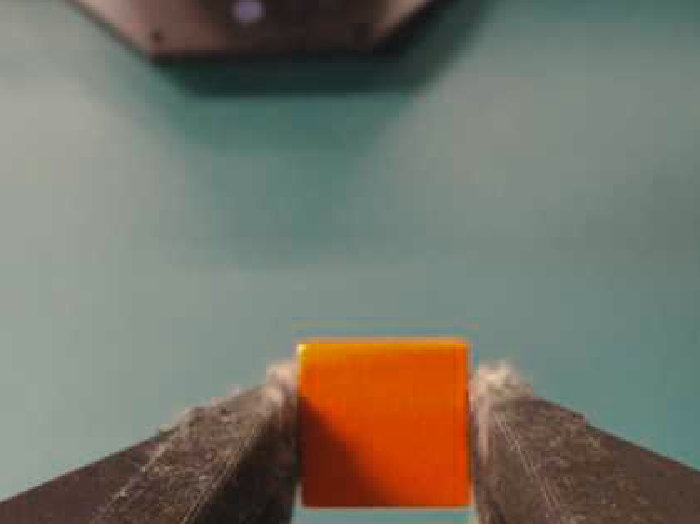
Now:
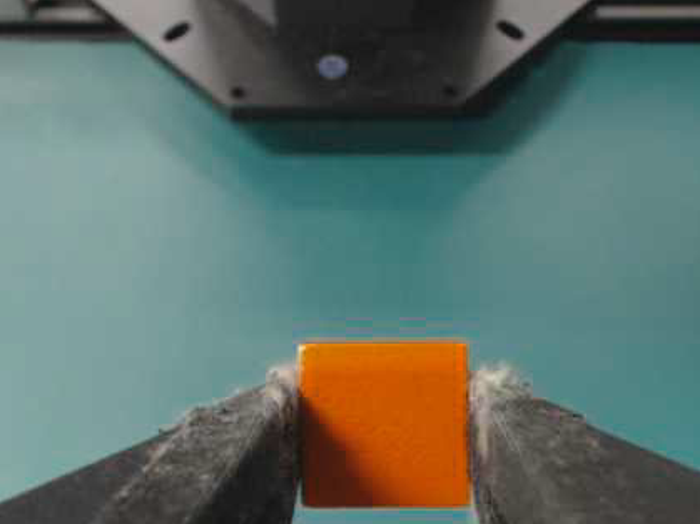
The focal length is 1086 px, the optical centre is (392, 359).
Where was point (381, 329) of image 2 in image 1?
[303, 261]
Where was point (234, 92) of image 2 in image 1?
[154, 37]
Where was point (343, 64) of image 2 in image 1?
[259, 8]
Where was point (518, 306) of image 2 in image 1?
[434, 235]
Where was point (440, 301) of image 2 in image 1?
[358, 233]
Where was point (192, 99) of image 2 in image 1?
[116, 46]
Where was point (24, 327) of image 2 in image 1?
out of view
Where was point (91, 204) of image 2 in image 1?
[19, 150]
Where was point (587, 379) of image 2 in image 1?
[500, 303]
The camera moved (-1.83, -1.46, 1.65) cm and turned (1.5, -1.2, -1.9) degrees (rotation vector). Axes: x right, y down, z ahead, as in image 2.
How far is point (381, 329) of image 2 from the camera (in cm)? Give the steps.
Same point in image 1: (303, 261)
Lens distortion: small
Corrected for the turn = (303, 261) rotated by (-1.5, 1.2, 1.9) degrees = (329, 287)
Shift in x = 329 - 381 = -52 px
Pixels from centre = 329 - 392 = -63 px
Depth = (focal length * move right - pixels from centre * move ahead) / shift = (1086 * (-1.83) - (-63) * 1.65) / (-52) = (-1987.38 - (-103.95)) / (-52) = -1883.43 / (-52) = 36.2 cm
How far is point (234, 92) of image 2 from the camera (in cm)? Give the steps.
Same point in image 1: (154, 37)
Lens distortion: small
Corrected for the turn = (154, 37) rotated by (-1.5, 1.2, 1.9) degrees = (190, 62)
Shift in x = 190 - 234 = -44 px
Pixels from centre = 190 - 392 = -202 px
Depth = (focal length * move right - pixels from centre * move ahead) / shift = (1086 * (-1.83) - (-202) * 1.65) / (-44) = (-1987.38 - (-333.3)) / (-44) = -1654.08 / (-44) = 37.6 cm
